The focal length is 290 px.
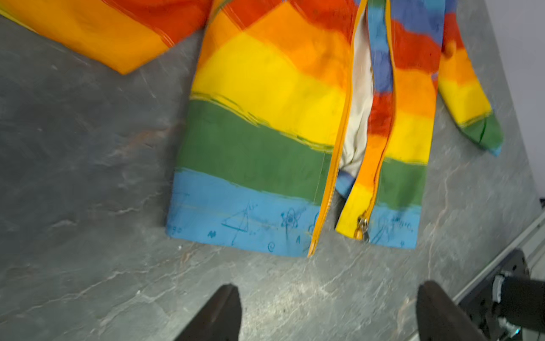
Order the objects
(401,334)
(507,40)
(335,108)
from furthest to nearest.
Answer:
(507,40), (401,334), (335,108)

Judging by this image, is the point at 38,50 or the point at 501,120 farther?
the point at 501,120

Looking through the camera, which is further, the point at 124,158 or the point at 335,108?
the point at 335,108

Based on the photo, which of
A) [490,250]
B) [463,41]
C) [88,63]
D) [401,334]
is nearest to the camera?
[88,63]

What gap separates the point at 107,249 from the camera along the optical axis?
216 mm

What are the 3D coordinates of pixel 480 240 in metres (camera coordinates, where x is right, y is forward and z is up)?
(0.315, 0.396, -0.099)

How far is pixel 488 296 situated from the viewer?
375 mm

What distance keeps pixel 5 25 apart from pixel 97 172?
0.333ft

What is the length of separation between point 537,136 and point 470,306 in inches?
16.12

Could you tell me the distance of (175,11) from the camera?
0.238 metres

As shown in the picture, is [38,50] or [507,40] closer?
[38,50]

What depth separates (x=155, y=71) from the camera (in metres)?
0.239

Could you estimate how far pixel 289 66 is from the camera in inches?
10.12

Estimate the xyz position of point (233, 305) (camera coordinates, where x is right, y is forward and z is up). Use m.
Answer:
(-0.010, 0.095, -0.037)

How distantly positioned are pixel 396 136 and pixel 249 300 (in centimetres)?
22.7

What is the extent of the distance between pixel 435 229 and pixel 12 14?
43.5cm

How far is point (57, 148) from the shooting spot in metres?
0.210

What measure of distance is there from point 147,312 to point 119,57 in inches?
6.48

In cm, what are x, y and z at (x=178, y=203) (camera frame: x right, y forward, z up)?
(-6.3, 21.9, -2.0)

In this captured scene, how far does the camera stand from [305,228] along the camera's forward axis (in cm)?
27.0

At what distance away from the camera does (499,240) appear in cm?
41.9

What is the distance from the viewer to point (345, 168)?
291 mm

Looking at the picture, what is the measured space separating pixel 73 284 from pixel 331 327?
0.203m
